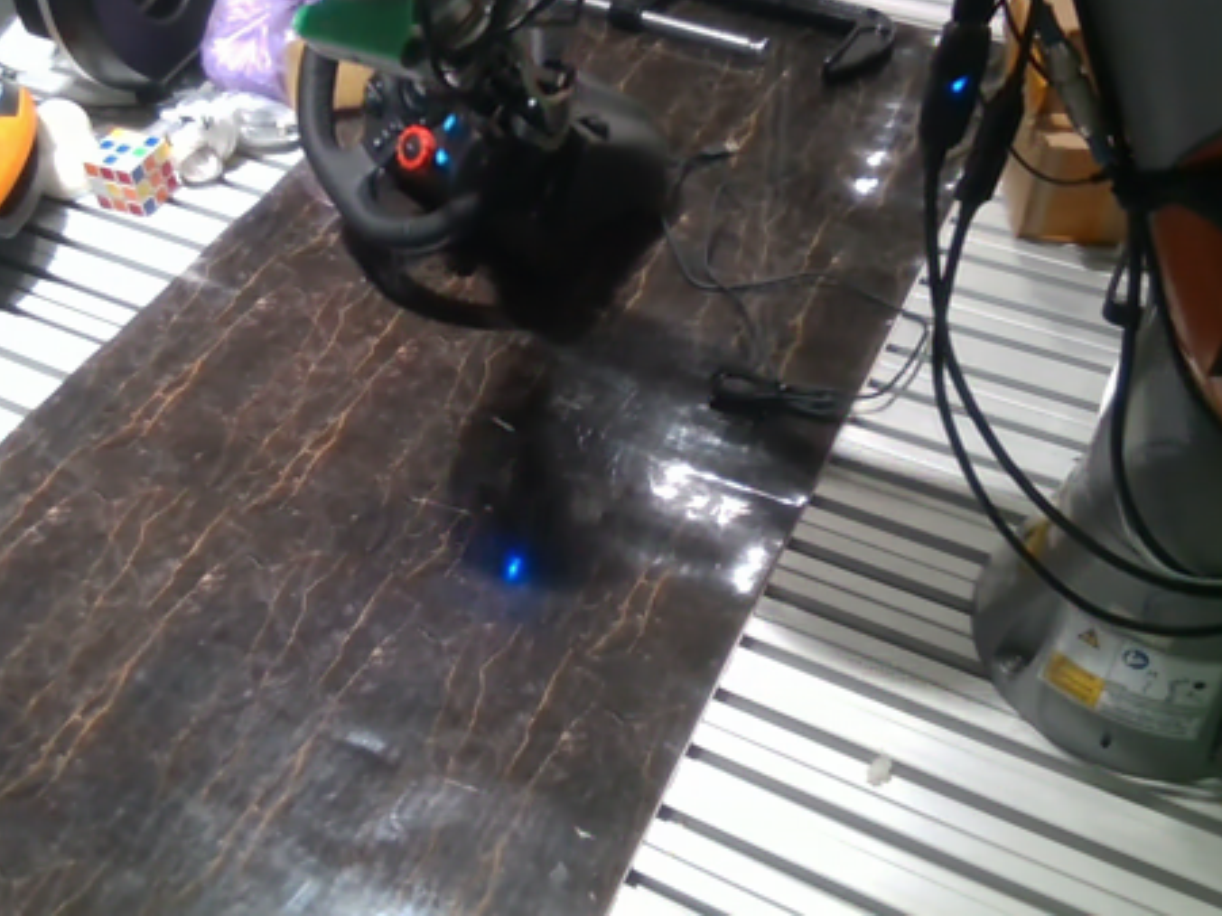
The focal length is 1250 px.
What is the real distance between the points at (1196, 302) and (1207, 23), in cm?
10.7
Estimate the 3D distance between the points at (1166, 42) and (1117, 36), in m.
0.022
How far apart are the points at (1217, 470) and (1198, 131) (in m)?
0.151
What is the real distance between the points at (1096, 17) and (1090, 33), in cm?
1.2
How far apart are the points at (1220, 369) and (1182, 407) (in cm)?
3.6
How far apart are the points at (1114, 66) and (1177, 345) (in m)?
0.116
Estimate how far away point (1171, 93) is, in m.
0.473
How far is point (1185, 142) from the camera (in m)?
0.475
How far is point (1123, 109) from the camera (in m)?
0.497
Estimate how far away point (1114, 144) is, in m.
0.512
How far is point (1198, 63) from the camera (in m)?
0.461
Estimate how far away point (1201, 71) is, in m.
0.461
